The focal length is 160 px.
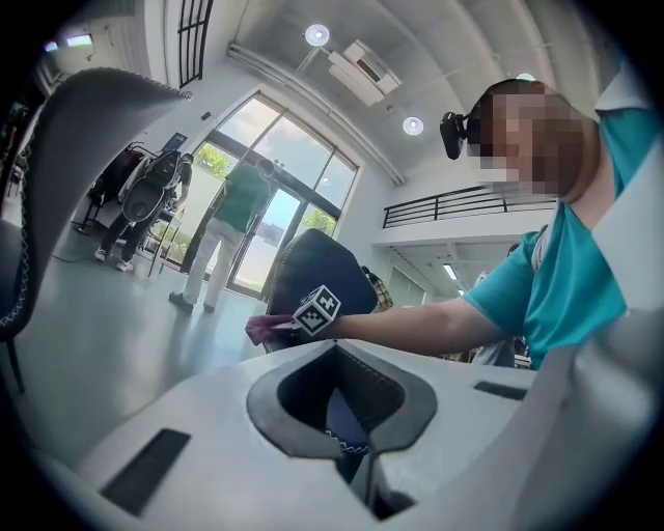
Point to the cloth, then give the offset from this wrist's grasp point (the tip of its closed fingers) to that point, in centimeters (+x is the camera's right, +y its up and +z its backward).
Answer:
(267, 328), offset (-18.6, -12.3, -28.0)

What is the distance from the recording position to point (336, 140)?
12.068 feet

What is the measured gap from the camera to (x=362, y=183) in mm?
4109

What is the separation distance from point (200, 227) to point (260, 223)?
114.4cm

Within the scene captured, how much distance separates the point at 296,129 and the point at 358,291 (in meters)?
4.57

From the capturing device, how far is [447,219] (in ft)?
9.22

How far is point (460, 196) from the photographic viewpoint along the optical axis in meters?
2.87

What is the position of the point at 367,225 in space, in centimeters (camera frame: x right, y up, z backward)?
(97.8, 106.3, -425.0)

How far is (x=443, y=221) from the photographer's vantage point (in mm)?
2876

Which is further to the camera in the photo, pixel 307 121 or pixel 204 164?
pixel 307 121

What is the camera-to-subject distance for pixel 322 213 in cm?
379.1

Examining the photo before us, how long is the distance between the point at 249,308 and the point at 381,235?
3618mm

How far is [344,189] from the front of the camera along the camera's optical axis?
13.627 ft

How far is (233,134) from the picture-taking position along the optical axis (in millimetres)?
2454

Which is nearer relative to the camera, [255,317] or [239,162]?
[255,317]

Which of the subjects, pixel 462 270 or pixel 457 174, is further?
pixel 462 270

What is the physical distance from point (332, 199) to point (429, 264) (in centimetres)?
371.9

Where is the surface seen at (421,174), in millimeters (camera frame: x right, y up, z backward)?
(2688, 2691, -3994)
